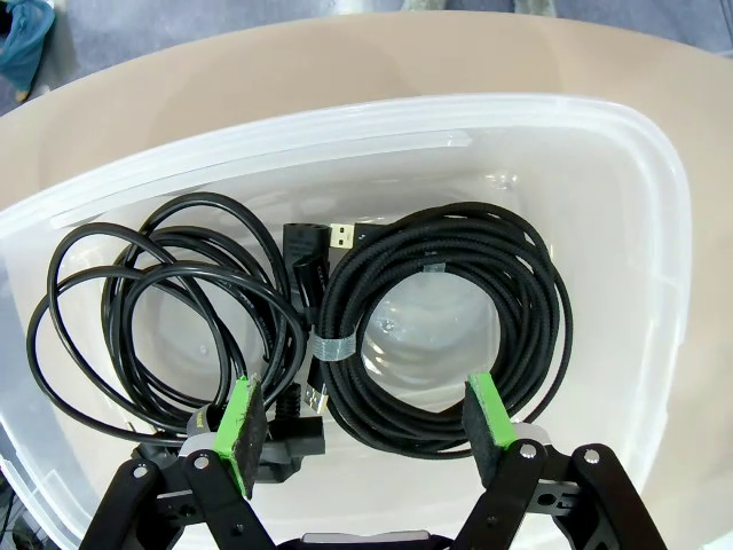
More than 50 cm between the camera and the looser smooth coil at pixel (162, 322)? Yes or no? No
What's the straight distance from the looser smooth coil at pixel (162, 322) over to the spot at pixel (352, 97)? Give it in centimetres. The distance is about 17.5 cm.
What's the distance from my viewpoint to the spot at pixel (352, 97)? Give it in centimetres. Estimated at 20.8 cm.
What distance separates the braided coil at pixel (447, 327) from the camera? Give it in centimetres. About 23.7 cm.
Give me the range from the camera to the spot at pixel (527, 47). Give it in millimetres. Maybe 198 mm.
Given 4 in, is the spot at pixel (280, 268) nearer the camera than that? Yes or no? No
